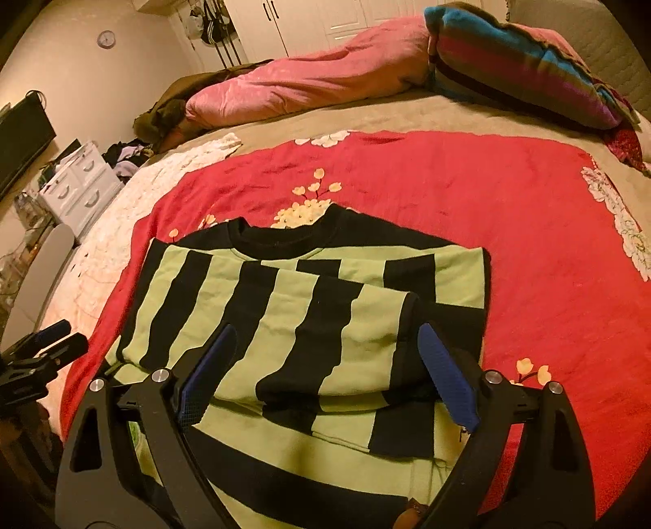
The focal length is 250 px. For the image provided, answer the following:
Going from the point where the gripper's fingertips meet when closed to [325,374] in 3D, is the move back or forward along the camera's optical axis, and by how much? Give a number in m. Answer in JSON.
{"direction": "forward", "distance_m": 0.020}

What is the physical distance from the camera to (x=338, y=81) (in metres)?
0.527

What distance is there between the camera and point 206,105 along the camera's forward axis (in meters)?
0.716

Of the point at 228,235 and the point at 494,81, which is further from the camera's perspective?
the point at 494,81

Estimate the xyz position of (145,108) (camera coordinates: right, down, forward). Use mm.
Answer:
(-1815, -1536, 1691)

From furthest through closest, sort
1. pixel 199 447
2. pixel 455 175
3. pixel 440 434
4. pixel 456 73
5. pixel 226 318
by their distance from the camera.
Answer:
pixel 456 73 > pixel 455 175 > pixel 226 318 > pixel 199 447 > pixel 440 434

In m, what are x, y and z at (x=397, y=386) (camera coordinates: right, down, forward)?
(0.043, 0.076, 0.132)

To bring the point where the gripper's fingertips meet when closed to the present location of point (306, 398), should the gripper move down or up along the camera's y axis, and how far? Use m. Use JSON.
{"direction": "down", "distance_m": 0.056}

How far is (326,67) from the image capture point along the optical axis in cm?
54.0

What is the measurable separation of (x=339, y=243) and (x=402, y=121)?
14.09 inches

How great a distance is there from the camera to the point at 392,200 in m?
0.274

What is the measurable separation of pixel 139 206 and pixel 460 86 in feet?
2.917

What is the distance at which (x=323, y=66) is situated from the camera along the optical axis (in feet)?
1.787

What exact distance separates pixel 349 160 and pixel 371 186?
74mm

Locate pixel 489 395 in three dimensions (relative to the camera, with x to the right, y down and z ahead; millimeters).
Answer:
(51, 42, 56)

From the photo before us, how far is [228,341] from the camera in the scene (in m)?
0.097

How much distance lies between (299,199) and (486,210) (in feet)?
0.762

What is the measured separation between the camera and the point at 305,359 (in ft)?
0.559

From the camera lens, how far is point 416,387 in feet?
0.436

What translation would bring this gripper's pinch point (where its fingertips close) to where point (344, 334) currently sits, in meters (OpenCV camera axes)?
(0.012, 0.015, 0.038)

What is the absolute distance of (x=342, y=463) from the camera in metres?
0.124

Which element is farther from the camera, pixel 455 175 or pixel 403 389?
pixel 455 175

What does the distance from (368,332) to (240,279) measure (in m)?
0.144

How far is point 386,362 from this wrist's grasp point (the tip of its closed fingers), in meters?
0.045

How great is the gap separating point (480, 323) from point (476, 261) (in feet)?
0.226

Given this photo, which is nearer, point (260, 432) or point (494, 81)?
point (260, 432)

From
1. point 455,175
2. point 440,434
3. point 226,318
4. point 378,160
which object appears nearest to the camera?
point 440,434
